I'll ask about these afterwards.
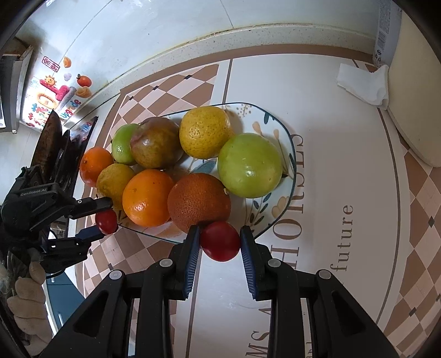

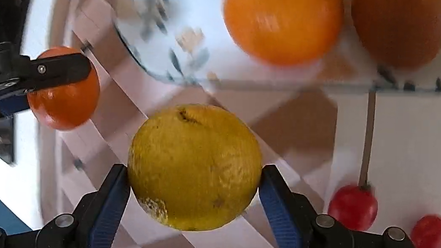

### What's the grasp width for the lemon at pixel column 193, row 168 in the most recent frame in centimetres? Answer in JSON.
{"estimate_cm": 5.2}

